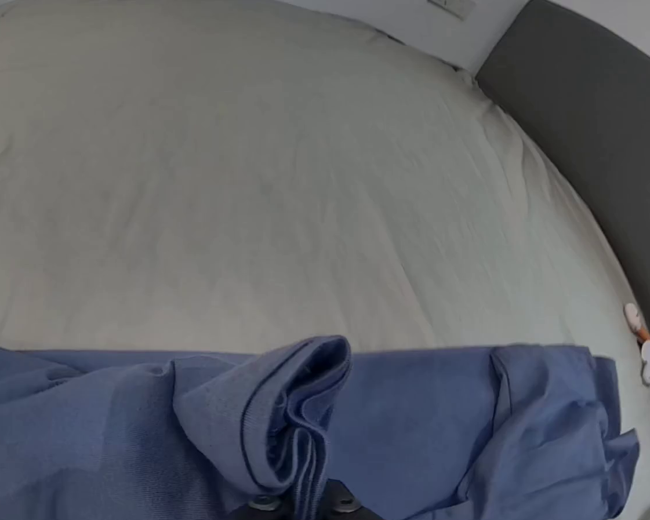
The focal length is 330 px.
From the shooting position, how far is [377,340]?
0.657ft

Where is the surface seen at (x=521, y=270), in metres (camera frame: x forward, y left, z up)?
(0.338, -0.224, -0.002)

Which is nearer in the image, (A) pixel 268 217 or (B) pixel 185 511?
(B) pixel 185 511

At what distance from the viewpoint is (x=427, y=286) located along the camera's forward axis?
25.1 centimetres

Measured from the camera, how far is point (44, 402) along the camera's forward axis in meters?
0.097

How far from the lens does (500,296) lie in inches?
11.33

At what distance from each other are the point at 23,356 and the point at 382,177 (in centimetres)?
32.1

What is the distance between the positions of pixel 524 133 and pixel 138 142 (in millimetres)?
1051

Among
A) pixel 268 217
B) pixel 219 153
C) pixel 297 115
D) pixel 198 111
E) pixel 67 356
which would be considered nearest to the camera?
pixel 67 356

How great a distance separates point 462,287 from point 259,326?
7.13 inches

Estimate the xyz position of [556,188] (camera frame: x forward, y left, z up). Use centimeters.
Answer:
(66.6, -54.5, 19.9)

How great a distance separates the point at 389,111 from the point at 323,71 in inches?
4.90

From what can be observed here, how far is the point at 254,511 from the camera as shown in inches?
2.71

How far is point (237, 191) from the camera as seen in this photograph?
23.6 cm

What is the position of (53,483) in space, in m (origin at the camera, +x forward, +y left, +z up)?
(0.079, 0.111, -0.082)

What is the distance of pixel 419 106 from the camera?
21.49 inches

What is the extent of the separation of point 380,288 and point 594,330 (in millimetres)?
360

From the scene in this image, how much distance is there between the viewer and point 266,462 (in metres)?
0.083

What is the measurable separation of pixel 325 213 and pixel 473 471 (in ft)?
0.690

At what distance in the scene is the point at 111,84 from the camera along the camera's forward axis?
284mm

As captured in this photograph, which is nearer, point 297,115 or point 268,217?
point 268,217

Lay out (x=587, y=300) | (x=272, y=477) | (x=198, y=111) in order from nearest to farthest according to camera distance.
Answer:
(x=272, y=477), (x=198, y=111), (x=587, y=300)

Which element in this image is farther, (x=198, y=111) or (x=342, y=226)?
(x=198, y=111)
